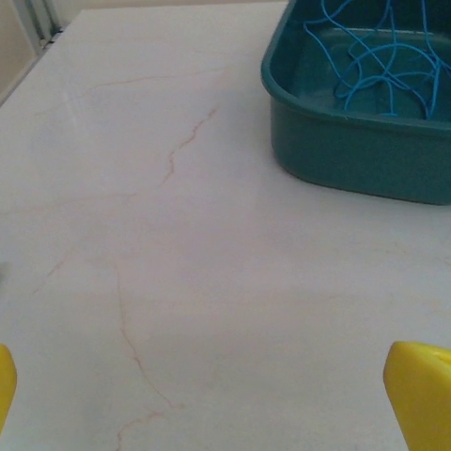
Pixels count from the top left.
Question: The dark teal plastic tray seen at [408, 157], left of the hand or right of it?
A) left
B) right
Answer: B

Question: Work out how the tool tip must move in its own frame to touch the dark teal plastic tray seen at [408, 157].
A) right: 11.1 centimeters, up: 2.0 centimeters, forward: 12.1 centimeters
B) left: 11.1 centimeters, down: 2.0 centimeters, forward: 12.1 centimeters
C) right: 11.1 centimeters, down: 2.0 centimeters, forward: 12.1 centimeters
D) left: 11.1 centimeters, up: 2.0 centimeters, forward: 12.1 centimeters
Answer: A

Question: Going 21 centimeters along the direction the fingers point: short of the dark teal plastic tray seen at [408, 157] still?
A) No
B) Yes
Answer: A

